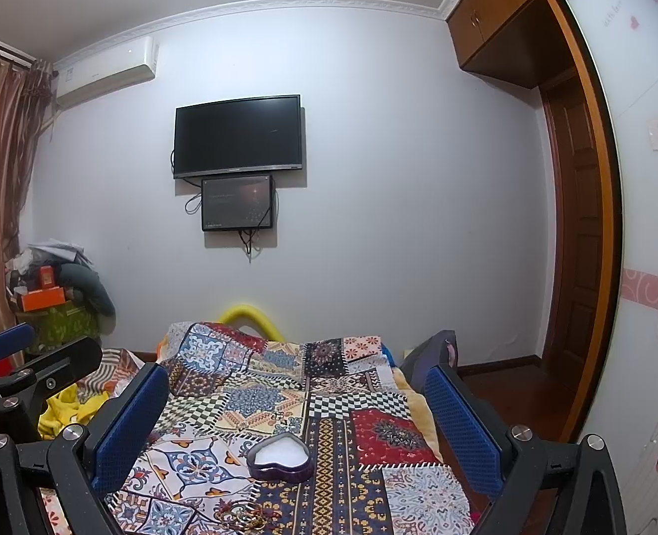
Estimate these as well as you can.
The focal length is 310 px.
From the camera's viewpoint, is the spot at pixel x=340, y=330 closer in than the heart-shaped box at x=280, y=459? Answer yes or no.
No.
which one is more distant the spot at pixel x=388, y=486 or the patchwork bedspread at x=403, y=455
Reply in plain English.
That's the patchwork bedspread at x=403, y=455.
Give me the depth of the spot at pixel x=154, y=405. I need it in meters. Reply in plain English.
Its depth is about 0.087 m.
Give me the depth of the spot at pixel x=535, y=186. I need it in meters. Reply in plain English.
Estimated at 1.745 m.
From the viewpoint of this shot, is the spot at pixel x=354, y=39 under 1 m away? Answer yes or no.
No.
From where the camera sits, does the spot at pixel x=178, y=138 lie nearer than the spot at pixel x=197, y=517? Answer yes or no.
No.
